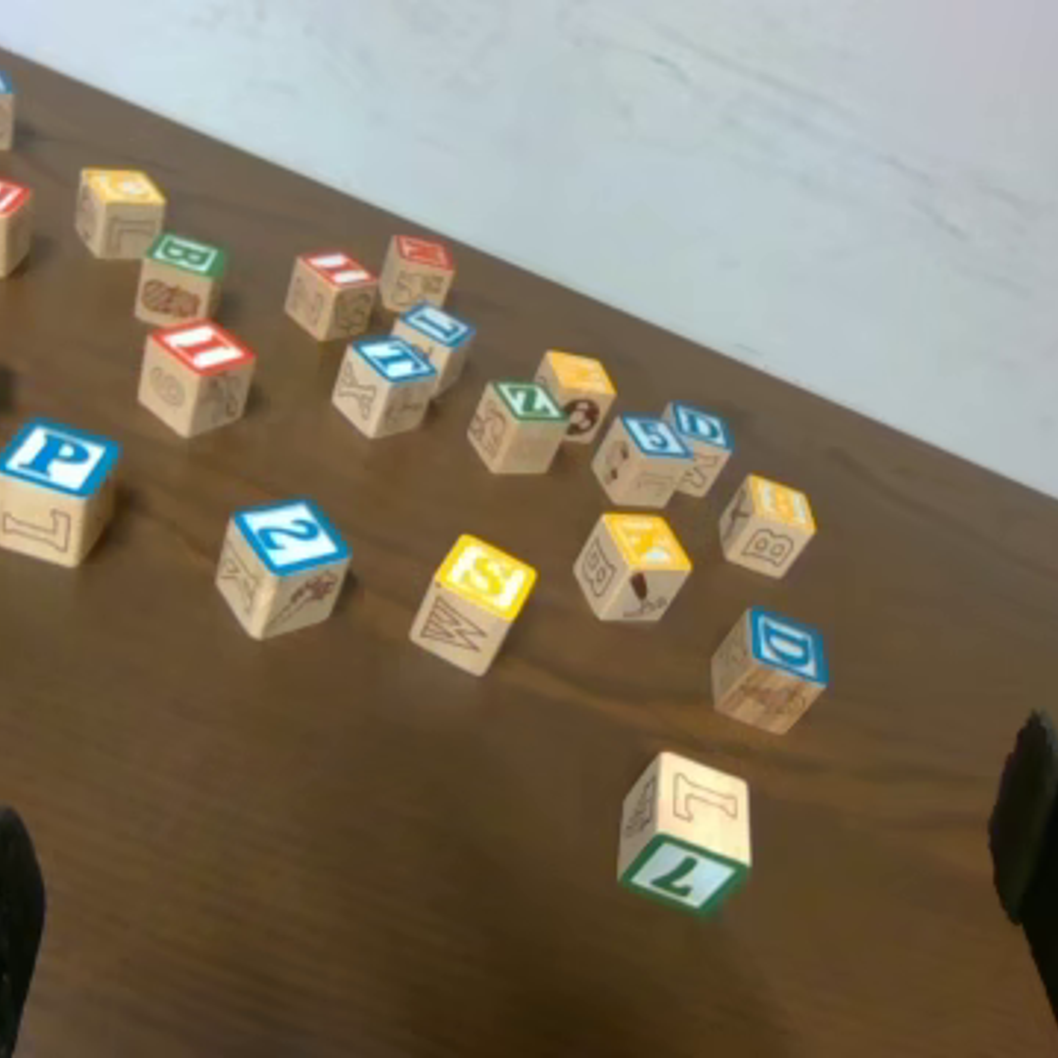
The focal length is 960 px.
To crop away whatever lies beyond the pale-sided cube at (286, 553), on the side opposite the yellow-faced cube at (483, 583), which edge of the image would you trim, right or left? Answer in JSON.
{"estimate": "left"}
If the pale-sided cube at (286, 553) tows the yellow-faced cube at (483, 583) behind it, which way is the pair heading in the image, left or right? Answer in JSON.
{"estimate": "left"}
